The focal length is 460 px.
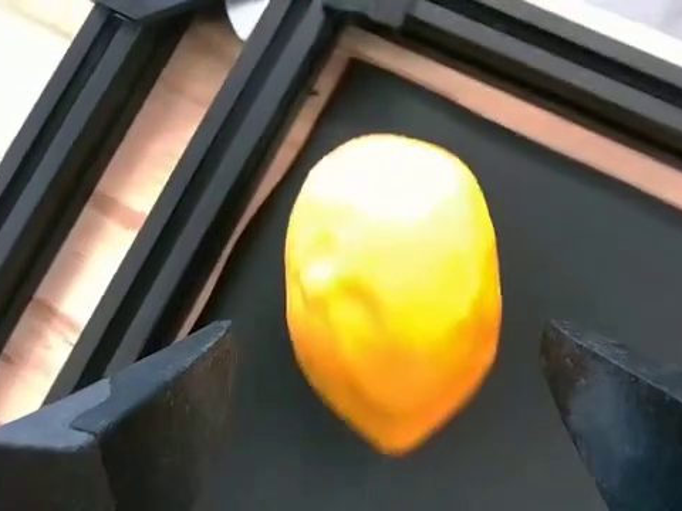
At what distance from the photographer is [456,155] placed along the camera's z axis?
165 millimetres

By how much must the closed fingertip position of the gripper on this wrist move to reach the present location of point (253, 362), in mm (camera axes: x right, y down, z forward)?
(-43, 17, 52)

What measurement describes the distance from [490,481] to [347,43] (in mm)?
160

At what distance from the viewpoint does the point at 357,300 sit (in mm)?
100

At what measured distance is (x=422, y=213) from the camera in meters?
0.103

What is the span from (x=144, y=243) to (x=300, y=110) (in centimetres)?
7.0

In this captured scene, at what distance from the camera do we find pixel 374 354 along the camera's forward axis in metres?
0.101

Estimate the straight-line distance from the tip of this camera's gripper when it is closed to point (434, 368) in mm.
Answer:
12

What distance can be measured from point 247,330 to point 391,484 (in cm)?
7.1

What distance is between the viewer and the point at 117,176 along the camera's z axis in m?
0.166

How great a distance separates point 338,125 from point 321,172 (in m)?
0.065

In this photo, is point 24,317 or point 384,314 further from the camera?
point 24,317

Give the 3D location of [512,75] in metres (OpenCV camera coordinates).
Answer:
(0.060, -0.063, 0.161)

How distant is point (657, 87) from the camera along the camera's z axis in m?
0.151

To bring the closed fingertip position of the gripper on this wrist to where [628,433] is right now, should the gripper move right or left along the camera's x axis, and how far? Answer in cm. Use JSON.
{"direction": "right", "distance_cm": 3.7}

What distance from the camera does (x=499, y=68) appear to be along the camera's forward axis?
16.1 cm

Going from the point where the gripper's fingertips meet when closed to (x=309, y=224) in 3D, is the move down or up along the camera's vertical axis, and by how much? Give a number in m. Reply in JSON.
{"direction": "up", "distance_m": 0.027}

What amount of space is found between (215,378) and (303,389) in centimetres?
7.0

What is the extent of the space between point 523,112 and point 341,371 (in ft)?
0.383

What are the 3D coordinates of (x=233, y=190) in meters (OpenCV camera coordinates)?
(-0.035, -0.021, 0.153)

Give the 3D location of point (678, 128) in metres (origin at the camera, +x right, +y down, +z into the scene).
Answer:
(0.111, -0.042, 0.148)

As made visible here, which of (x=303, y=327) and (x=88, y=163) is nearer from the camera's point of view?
(x=303, y=327)

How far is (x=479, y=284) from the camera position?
104 mm

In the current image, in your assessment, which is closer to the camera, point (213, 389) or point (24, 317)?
point (213, 389)

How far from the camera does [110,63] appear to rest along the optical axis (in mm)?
163
